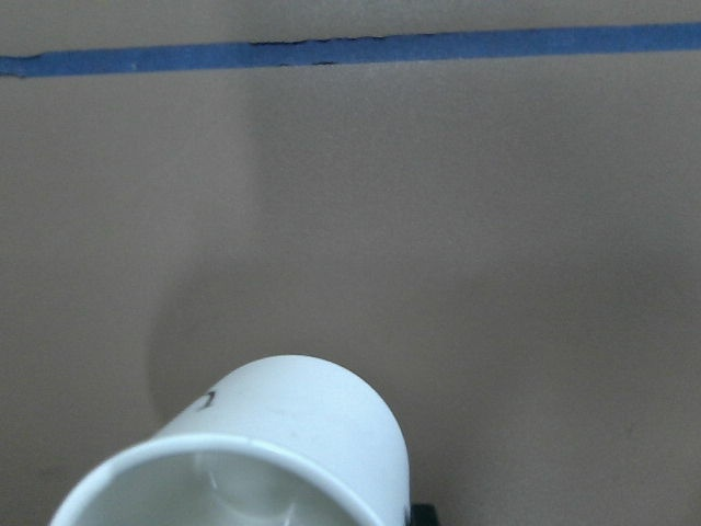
viewer distance to the surface at x=102, y=299 ... 21.1 cm.
distance from camera to the surface at x=183, y=73 ... 20.3 cm.
3D distance between the surface at x=6, y=100 and the surface at x=310, y=223 ... 13.6 cm.
the surface at x=353, y=201 depth estimate ... 20.2 cm.
depth at the surface at x=6, y=100 ... 20.8 cm.
distance camera to the surface at x=310, y=223 ... 20.3 cm.
the surface at x=43, y=332 depth estimate ... 21.3 cm.
